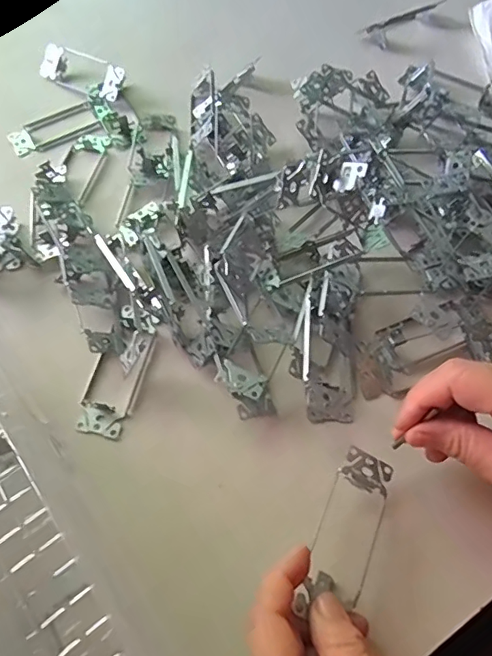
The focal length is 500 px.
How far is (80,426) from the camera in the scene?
0.36 meters

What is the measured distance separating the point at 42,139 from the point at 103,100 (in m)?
0.07

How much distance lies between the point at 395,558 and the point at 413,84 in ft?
1.48

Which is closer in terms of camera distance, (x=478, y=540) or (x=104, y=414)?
(x=478, y=540)

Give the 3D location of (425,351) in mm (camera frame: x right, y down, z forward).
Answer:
(133, 17, 369)

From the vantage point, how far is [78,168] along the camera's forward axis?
18.59 inches

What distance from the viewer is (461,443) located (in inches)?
11.03

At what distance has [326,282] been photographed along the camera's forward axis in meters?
0.37

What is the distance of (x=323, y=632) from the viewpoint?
25.9 centimetres

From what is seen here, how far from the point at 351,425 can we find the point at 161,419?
0.14 metres

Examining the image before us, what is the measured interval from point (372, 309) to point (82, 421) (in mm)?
236

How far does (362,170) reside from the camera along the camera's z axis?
327 millimetres

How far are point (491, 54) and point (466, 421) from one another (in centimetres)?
43.9

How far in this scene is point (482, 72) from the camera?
52.6 cm

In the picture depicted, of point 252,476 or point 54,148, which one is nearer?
point 252,476

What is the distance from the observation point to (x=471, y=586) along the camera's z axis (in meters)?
0.30

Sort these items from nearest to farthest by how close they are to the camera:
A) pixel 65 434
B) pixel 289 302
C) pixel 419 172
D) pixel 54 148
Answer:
pixel 65 434 → pixel 289 302 → pixel 419 172 → pixel 54 148

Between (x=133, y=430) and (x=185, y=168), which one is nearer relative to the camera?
(x=133, y=430)

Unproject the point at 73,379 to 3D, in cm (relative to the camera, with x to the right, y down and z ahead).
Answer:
(-13.2, 3.9, 38.2)

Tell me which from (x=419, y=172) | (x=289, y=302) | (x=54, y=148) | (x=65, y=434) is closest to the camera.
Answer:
(x=65, y=434)

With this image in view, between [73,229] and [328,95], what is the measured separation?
0.911ft

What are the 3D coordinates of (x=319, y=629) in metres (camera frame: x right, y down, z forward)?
(0.039, 0.158, 0.261)

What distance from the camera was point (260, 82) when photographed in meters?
0.53
